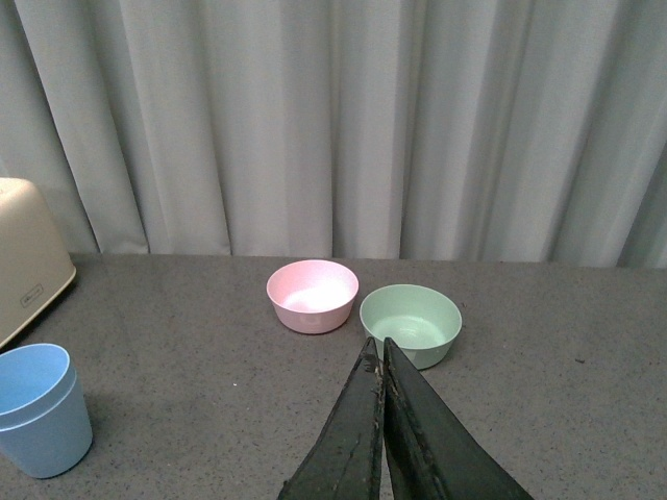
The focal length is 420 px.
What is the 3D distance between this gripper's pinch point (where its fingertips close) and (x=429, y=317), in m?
0.45

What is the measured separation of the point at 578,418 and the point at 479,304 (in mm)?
195

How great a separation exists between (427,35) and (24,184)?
0.57 meters

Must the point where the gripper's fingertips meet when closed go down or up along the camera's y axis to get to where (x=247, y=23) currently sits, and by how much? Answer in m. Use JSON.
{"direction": "up", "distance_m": 0.317}

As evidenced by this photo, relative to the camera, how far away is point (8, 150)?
0.60 meters

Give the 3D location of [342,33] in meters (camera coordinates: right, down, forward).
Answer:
(0.011, -0.296, 0.552)

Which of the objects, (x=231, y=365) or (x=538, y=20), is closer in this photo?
(x=231, y=365)

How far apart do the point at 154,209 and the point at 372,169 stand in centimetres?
35.2

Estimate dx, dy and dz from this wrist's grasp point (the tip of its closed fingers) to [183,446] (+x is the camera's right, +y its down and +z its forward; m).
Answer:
(-0.150, 0.159, 0.290)

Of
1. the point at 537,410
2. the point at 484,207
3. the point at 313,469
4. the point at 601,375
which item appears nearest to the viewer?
the point at 313,469

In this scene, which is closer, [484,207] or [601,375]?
[601,375]

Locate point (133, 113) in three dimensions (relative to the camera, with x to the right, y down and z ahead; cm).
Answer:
(-28.3, -20.1, 58.2)

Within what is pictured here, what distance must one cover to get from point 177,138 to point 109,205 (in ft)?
0.54

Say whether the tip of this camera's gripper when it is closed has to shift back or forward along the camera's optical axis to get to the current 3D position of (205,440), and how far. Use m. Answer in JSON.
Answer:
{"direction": "forward", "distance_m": 0.295}

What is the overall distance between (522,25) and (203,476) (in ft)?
2.12

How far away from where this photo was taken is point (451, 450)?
0.07 metres

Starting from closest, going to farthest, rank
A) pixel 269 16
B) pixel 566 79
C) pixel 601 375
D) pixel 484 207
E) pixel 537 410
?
1. pixel 537 410
2. pixel 601 375
3. pixel 269 16
4. pixel 566 79
5. pixel 484 207

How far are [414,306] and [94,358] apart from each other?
15.66 inches

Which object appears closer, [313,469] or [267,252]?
[313,469]

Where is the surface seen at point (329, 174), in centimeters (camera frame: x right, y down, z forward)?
(-0.7, -12.5, 64.4)

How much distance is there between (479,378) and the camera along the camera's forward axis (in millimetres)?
462

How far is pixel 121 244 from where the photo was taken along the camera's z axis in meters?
0.69

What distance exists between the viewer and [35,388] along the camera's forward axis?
0.37 metres

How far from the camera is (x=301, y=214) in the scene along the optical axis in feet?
2.15

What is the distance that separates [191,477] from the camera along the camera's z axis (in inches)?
14.34

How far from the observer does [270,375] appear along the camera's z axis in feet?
1.53

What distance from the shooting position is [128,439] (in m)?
0.40
